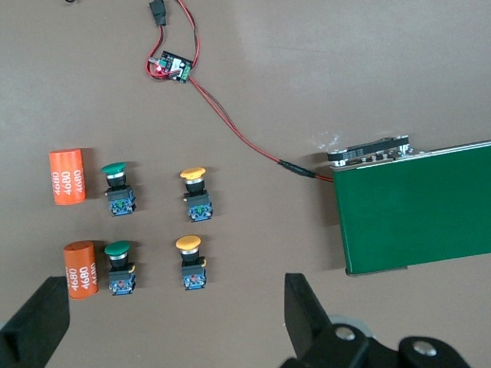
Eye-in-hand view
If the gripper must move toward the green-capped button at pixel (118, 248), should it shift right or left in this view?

Left

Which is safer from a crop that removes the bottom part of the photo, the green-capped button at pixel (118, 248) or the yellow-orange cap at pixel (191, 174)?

The yellow-orange cap

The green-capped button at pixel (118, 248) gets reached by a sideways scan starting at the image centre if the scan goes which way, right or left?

Left

